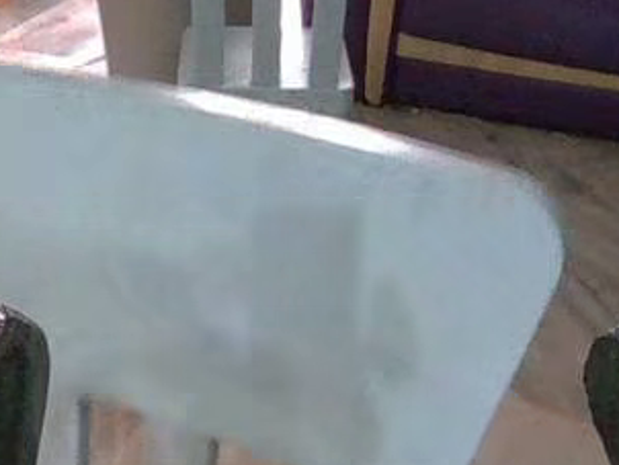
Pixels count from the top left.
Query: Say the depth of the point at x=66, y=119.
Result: 0.430 m.
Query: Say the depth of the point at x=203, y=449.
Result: 0.484 m.
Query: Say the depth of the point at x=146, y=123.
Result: 0.418 m.
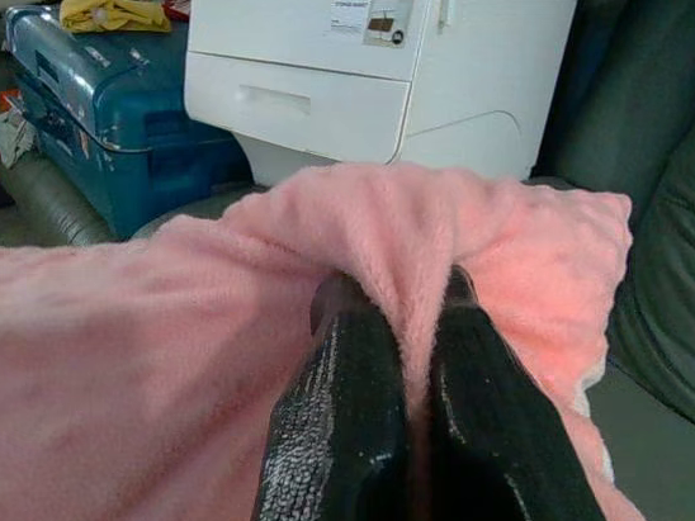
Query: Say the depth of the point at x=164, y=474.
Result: 0.094 m.
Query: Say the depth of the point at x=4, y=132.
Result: 1.242 m.
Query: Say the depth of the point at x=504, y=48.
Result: 0.567 m.
